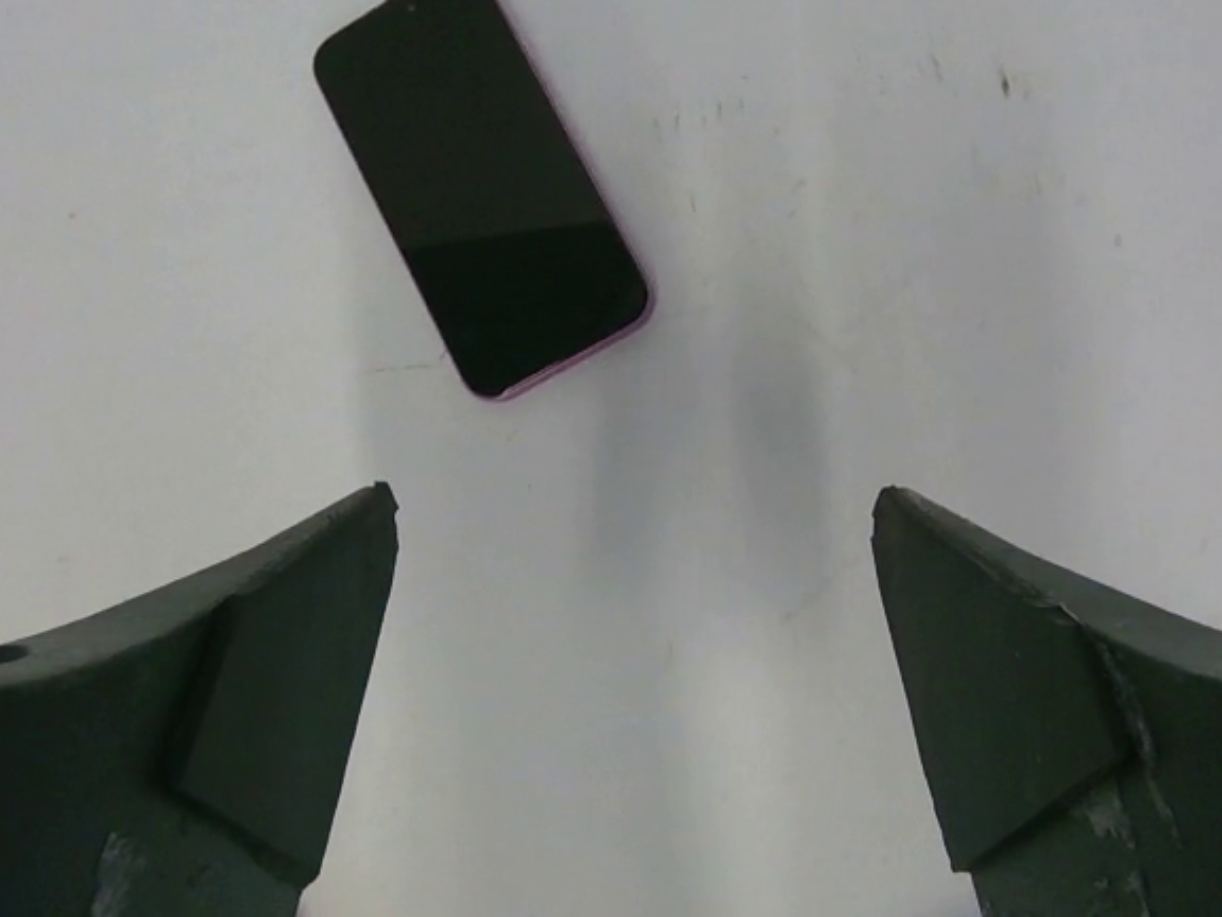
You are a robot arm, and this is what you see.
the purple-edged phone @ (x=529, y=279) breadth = 7.1 cm.
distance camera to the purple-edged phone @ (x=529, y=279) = 28.0 cm.
